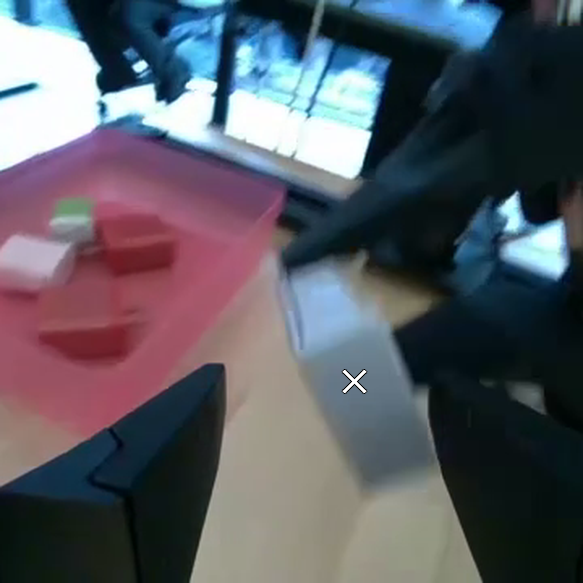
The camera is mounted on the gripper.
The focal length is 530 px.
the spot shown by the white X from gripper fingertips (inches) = 0.8
